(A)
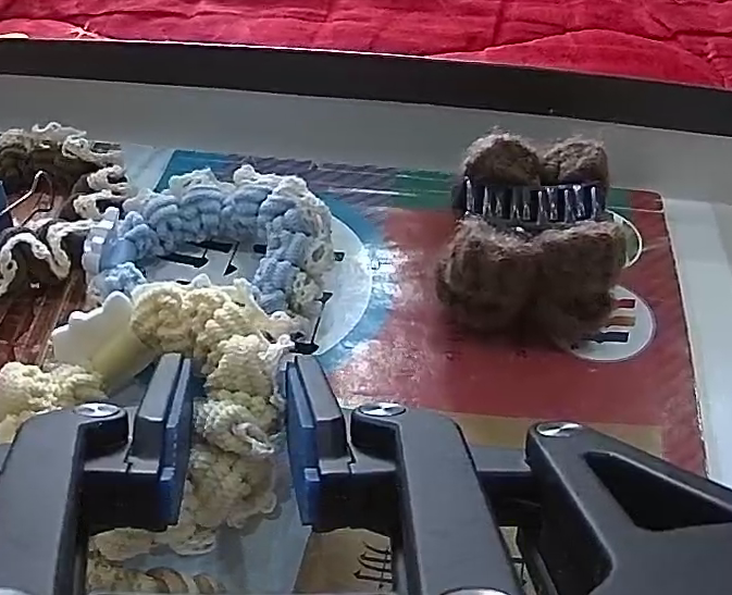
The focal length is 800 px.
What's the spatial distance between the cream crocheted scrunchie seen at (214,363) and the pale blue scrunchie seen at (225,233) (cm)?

6.4 centimeters

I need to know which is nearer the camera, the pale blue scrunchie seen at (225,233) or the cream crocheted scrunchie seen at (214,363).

The cream crocheted scrunchie

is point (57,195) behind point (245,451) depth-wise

Yes

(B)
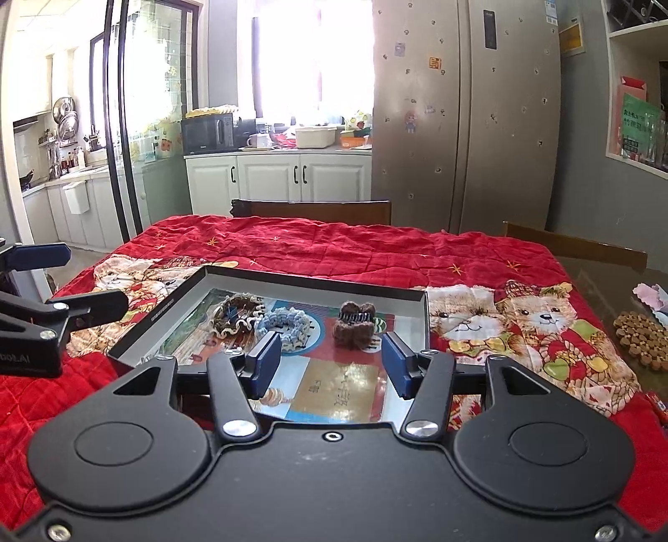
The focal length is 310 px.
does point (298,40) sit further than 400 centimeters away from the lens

No

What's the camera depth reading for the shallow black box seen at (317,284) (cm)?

40.7 centimeters

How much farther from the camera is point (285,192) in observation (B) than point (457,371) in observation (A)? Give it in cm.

174.3 centimeters

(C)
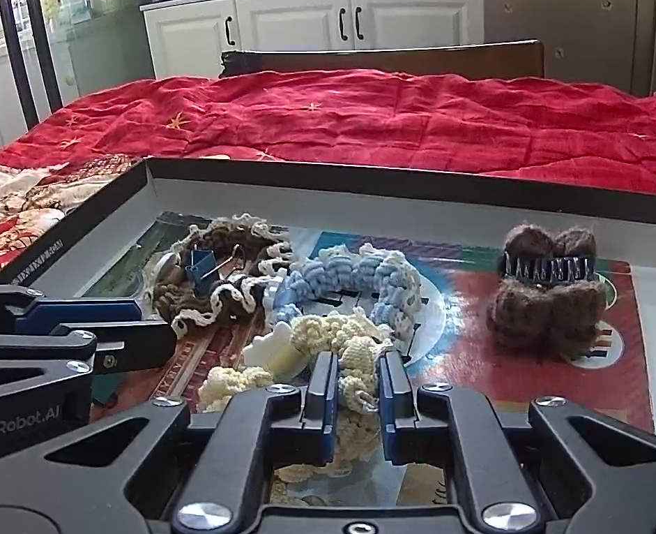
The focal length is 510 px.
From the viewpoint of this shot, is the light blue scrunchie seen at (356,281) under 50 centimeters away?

Yes

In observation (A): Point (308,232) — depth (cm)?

20.3 centimeters

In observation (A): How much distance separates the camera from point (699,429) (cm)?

17.6 centimeters

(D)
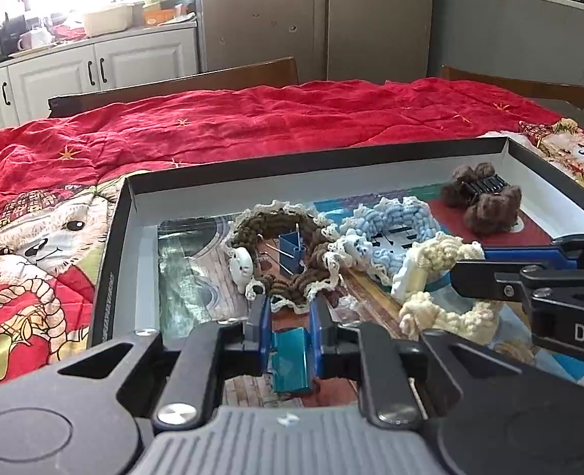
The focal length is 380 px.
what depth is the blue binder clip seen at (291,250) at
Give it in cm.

19.0 centimeters

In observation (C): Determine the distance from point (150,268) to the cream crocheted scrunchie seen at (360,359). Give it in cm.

16.3 centimeters

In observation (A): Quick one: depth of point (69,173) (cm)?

23.1 centimeters

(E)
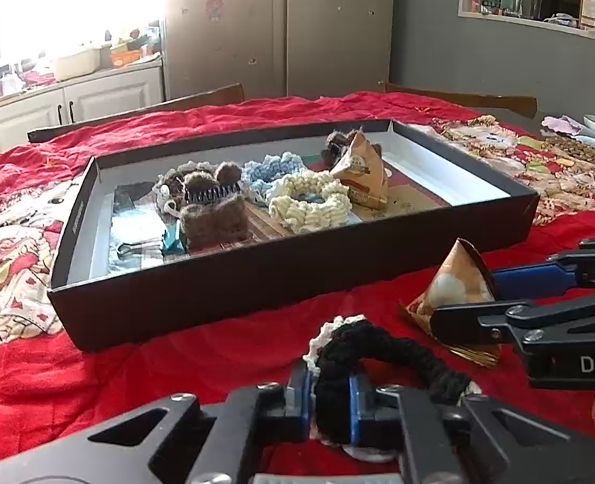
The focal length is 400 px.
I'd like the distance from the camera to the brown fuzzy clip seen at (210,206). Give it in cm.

25.0 centimeters

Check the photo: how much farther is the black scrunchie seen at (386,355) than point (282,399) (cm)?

4.4 centimeters

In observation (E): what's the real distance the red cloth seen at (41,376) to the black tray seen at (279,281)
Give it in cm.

13.9 centimeters

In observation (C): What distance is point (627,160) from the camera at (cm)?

32.8 centimeters

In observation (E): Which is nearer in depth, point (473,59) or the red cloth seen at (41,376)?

The red cloth seen at (41,376)

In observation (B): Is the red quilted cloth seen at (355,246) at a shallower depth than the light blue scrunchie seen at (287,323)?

No

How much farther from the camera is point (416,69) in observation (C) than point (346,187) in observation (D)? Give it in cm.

40.4 centimeters

